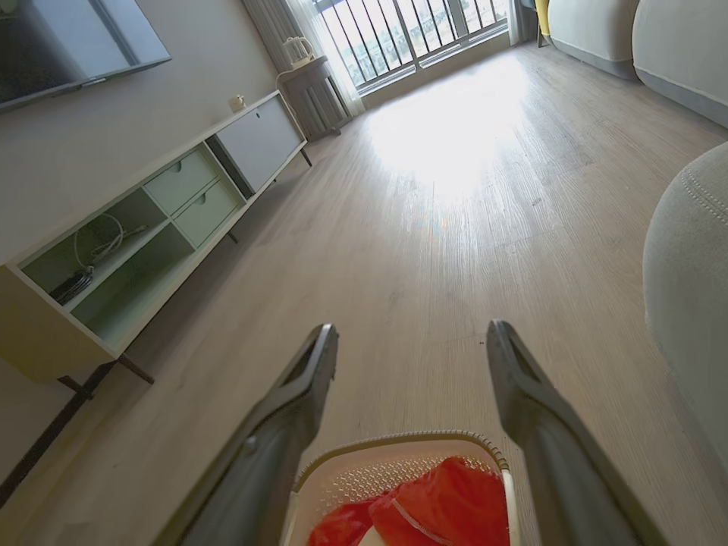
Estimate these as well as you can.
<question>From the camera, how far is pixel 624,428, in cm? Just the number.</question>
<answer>49.1</answer>
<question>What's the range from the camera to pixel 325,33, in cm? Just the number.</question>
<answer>315.4</answer>
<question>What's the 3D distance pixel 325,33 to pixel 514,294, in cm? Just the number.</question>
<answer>319.1</answer>
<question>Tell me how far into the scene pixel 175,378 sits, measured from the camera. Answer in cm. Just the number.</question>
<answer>121.0</answer>
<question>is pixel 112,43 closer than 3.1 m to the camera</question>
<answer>Yes</answer>
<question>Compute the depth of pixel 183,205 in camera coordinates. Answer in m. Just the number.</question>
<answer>1.541</answer>
